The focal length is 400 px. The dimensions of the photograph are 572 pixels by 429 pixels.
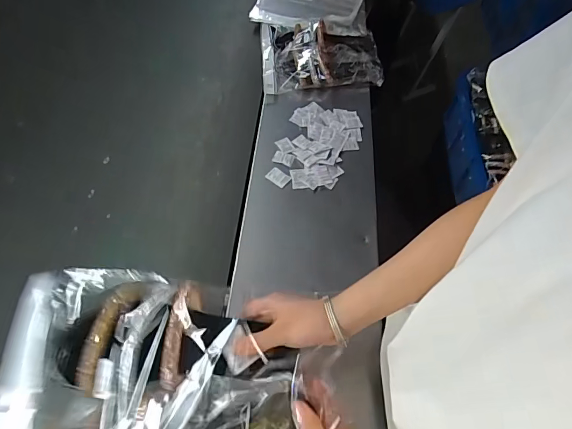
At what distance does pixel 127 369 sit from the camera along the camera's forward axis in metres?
0.393

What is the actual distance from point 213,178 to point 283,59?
12.82 inches

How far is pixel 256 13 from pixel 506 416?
103.6cm

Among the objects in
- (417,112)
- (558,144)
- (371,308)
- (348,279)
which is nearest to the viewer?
(558,144)

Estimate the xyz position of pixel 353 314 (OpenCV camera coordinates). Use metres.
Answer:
(0.072, 0.103, 0.427)

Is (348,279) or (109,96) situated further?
(109,96)

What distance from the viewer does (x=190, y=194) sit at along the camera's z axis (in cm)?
81.1

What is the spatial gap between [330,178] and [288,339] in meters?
0.380

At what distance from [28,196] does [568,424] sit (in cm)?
85.3

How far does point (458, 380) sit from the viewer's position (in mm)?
309

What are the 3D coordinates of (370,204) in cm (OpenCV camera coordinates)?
(15.6, -2.1, 71.9)

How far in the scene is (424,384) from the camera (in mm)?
349

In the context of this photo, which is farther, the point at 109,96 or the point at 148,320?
the point at 109,96

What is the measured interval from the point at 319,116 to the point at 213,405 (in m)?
0.586

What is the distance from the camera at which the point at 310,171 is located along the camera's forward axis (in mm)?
756

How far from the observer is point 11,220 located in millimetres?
751

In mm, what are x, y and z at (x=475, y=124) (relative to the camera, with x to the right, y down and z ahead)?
(568, -269, 1136)

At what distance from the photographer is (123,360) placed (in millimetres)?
394

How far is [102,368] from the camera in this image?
38.6cm

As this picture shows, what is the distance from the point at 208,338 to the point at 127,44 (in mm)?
937

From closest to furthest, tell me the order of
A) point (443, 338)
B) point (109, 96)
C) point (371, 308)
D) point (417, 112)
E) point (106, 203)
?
point (443, 338), point (371, 308), point (106, 203), point (109, 96), point (417, 112)

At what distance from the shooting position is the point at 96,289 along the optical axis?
46.8cm

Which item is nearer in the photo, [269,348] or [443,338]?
[443,338]
